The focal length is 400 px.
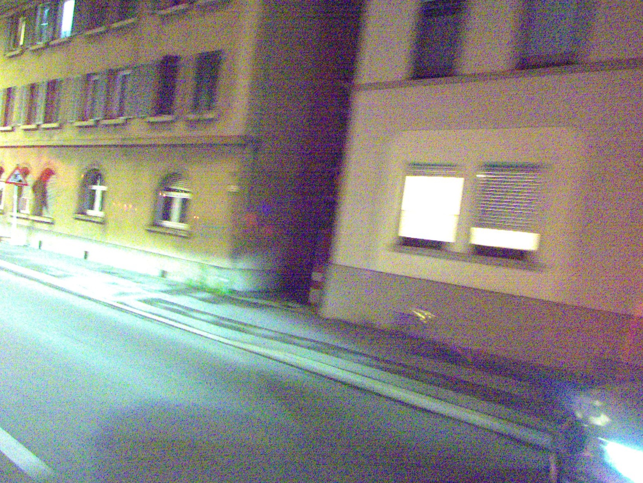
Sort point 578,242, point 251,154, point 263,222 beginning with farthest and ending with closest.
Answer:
point 263,222 > point 251,154 > point 578,242

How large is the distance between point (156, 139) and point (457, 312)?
31.3 feet

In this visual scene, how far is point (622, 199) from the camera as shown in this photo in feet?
20.4

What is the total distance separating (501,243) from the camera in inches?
287

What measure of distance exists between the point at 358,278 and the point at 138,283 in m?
5.72

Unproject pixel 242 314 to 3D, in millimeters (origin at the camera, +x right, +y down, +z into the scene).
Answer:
(-1605, 1424, 7962)

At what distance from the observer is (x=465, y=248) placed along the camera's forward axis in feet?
23.9

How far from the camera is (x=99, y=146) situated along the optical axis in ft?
42.6

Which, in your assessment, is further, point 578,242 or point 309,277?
point 309,277

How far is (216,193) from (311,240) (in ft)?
13.5

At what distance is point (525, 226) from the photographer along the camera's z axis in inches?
277

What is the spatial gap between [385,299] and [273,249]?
470 cm

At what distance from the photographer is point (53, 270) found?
397 inches

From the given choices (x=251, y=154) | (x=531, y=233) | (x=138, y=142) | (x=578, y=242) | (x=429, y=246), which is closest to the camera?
(x=578, y=242)

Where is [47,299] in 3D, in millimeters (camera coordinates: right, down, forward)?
(-5124, 1035, 7149)

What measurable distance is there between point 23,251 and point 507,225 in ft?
49.6

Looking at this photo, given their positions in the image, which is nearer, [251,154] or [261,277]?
[251,154]

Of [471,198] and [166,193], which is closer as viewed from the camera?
[471,198]

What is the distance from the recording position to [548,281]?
6.60 m

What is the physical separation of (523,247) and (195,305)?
6437 millimetres

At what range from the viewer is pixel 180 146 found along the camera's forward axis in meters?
11.0

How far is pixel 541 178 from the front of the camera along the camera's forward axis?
22.8 ft

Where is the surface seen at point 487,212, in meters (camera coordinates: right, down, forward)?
(2.98, -0.50, 7.32)
